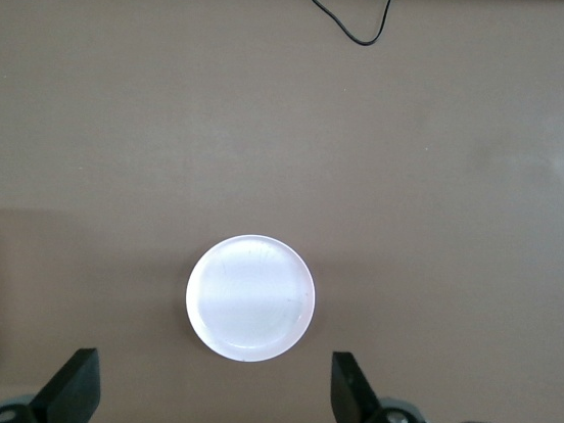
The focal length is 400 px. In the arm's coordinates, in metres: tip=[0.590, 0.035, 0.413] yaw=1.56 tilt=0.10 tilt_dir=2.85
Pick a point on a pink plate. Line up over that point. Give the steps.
Pink plate: pixel (250, 297)
Where the gripper would land: (228, 252)
Gap right in the image ≈ 0.033 m
Gap up in the image ≈ -0.069 m
Image right, in the arm's axes = (cos(yaw), sin(yaw)) = (cos(1.56), sin(1.56)) = (0.011, 1.000)
Image up, in the arm's axes = (-sin(yaw), cos(yaw)) = (-1.000, 0.011)
Move = gap right × image right + gap up × image up = 0.033 × (0.011, 1.000) + (-0.069) × (-1.000, 0.011) = (0.069, 0.032) m
Goal = tip + move = (0.590, 0.035) + (0.069, 0.032) = (0.659, 0.067) m
Distance to move = √(0.069² + 0.032²) = 0.076 m
Lined up to begin with (within 0.02 m)? 0.076 ≥ 0.02, so no
